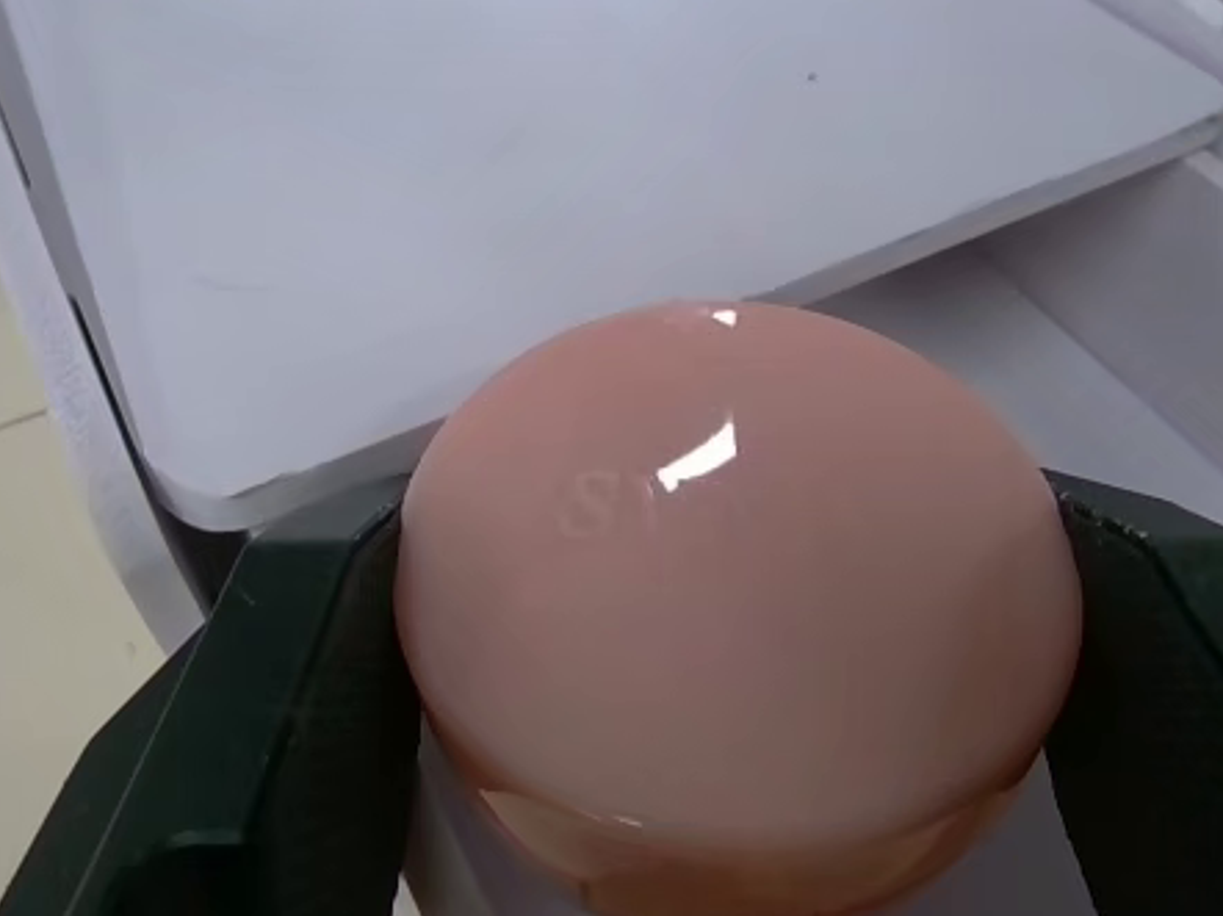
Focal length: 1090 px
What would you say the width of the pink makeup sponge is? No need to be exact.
5 centimetres.
